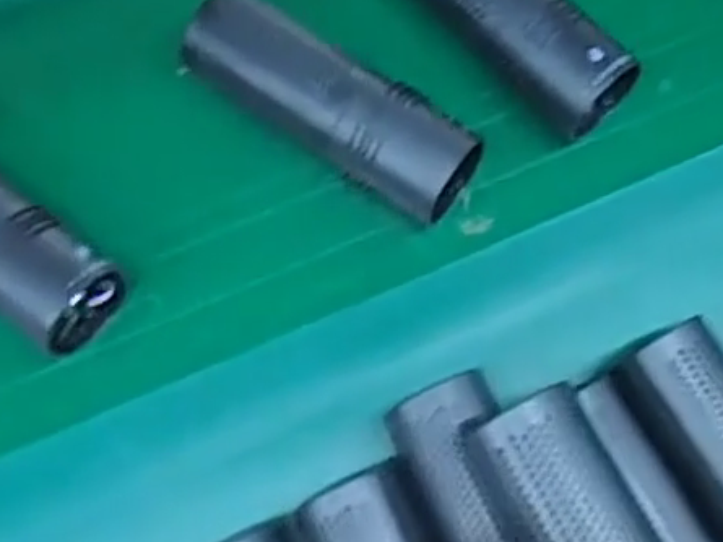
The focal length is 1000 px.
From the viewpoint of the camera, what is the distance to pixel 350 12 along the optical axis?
0.587 meters

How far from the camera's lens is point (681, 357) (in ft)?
1.478

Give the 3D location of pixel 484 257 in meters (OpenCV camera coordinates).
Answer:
(0.068, -0.008, 0.542)

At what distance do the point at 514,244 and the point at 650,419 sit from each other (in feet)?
0.426

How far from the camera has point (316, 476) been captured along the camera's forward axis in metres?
0.519

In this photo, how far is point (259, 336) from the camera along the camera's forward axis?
540mm

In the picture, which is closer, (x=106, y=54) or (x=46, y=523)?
(x=46, y=523)

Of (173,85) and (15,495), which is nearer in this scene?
(15,495)

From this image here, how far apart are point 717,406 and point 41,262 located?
331 mm

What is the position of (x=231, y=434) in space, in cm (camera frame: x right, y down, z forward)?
(-6.6, 8.4, 52.9)

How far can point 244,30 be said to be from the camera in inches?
20.51

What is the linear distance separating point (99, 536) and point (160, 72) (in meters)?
0.257

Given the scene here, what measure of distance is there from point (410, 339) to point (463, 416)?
3.42 inches

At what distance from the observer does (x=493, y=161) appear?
1.833 feet

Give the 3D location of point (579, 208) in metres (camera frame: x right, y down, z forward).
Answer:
(0.121, -0.035, 0.547)

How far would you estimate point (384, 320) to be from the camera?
0.535 m

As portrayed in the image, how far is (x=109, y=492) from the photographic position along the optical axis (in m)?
0.522

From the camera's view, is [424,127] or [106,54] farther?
[106,54]

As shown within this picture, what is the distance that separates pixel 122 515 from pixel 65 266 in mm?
128

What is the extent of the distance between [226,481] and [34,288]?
5.33 inches

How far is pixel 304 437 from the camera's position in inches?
20.65
